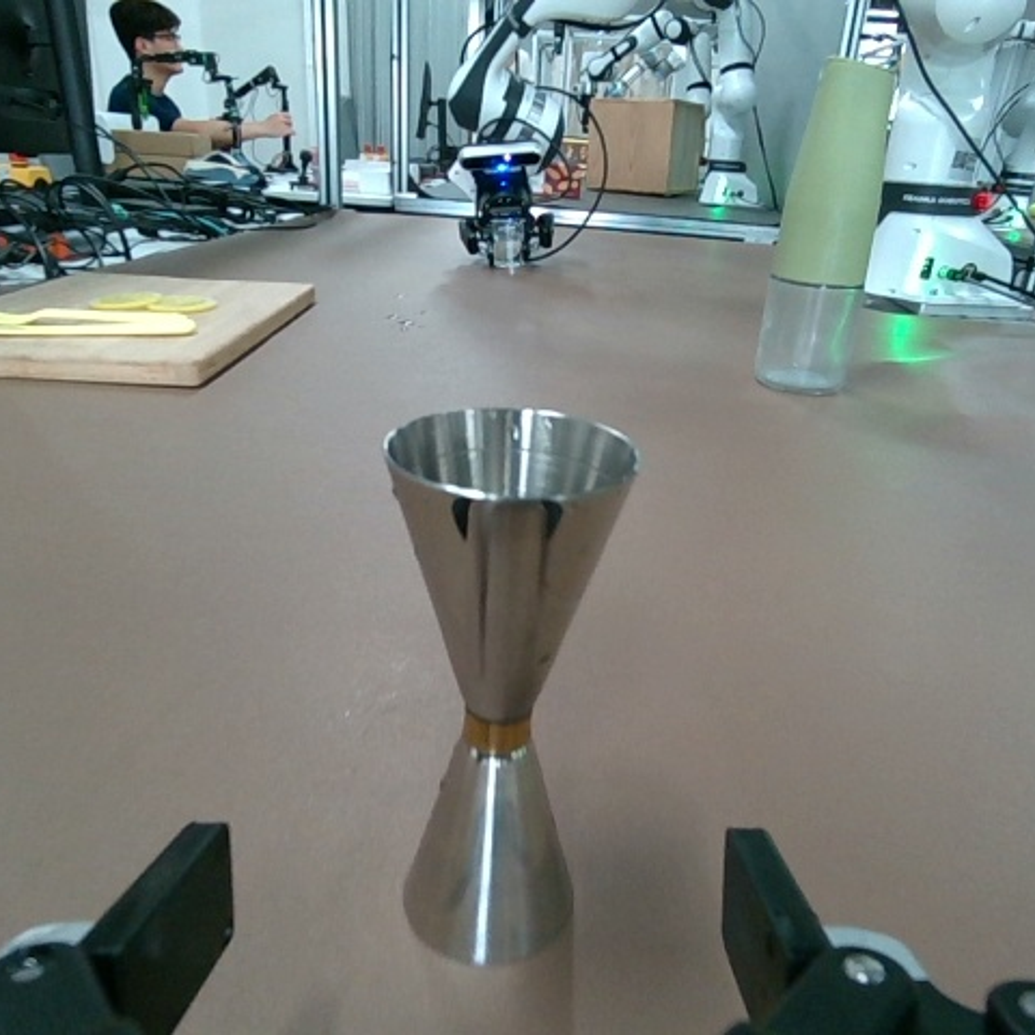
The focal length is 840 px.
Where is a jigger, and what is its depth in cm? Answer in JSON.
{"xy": [499, 682], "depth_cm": 16.6}
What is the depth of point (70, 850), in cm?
20.8
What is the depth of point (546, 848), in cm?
19.2
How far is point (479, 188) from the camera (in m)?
1.16
